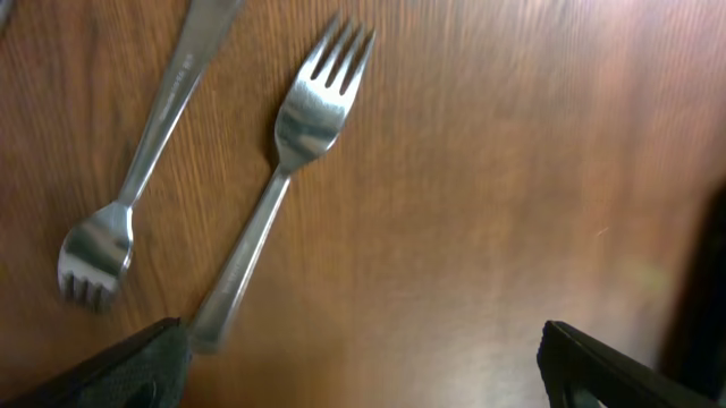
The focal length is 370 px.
In the picture from the camera on the wrist, what's the up/down difference between the fork @ (321,95) and the gripper's direction line?
[A] down 4.6 centimeters [B] up 4.6 centimeters
Answer: B
Which is closer to the manipulator's fingertips, the thin metal utensil @ (94,260) or the silver handle @ (218,311)?
[A] the silver handle [B] the thin metal utensil
Answer: A
Give me the side offset to the fork @ (321,95), measured from the fingertips.
Answer: left 1.8 centimeters
How far is the fork @ (321,95) in front of your fingers, counting only the direction they point?
[A] 4.8 centimeters [B] 42.4 centimeters [C] 9.9 centimeters [D] 20.4 centimeters
Answer: C
